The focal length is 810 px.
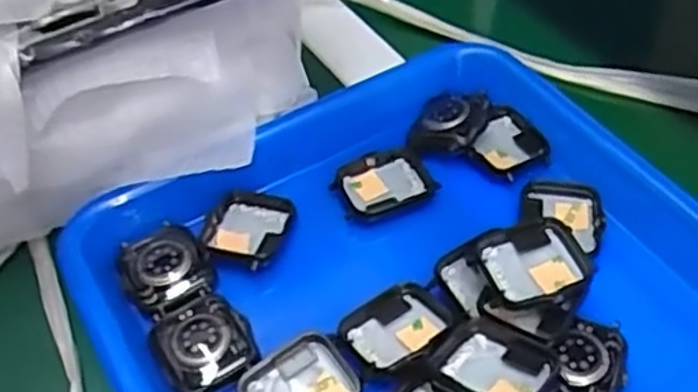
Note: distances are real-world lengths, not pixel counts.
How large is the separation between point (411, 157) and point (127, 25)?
5.98 inches

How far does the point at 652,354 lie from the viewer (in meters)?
0.329

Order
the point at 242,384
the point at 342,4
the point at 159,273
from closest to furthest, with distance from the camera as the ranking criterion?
the point at 242,384 → the point at 159,273 → the point at 342,4

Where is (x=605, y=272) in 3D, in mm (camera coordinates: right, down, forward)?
(113, 34, 352)

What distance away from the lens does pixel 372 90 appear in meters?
0.427

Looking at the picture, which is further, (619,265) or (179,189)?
(179,189)

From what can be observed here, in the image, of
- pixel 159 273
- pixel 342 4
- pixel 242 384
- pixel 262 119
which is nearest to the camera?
pixel 242 384

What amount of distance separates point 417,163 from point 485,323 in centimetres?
10.7

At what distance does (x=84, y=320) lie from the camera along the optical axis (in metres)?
0.358

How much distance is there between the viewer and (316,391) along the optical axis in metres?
0.332

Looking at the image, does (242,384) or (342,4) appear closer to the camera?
(242,384)

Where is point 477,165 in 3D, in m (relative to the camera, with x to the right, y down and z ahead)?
(0.064, -0.015, 0.399)

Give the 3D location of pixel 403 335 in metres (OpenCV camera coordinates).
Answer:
(0.024, 0.059, 0.343)

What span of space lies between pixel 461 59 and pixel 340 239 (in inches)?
4.70

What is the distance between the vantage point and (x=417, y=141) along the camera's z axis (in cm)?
41.8

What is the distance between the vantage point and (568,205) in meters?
0.382

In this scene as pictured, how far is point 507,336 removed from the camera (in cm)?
32.4

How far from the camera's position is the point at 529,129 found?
0.418 metres

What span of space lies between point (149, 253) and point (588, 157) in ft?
0.712

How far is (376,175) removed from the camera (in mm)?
405

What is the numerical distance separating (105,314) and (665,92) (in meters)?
0.313

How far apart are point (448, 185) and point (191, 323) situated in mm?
141

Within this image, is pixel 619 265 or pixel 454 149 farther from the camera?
pixel 454 149
